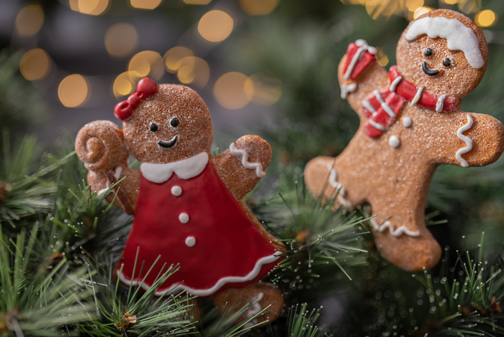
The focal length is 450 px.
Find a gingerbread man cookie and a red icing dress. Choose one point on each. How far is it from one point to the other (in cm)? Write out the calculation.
Gingerbread man cookie: at (184, 197), depth ≈ 17.5 cm
Red icing dress: at (194, 234), depth ≈ 17.4 cm
Difference across the image ≈ 1.5 cm
Depth difference = 17.5 − 17.4 = 0.1 cm
Total distance = √(difference across the image² + depth difference²) = √(1.5² + 0.1²) = 1.5 cm
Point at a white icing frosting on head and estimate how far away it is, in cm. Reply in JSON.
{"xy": [451, 35], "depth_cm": 17.0}
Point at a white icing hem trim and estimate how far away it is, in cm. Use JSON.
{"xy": [205, 291], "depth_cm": 17.5}
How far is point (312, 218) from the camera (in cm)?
18.1
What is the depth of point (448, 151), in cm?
17.7
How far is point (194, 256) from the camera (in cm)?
17.5
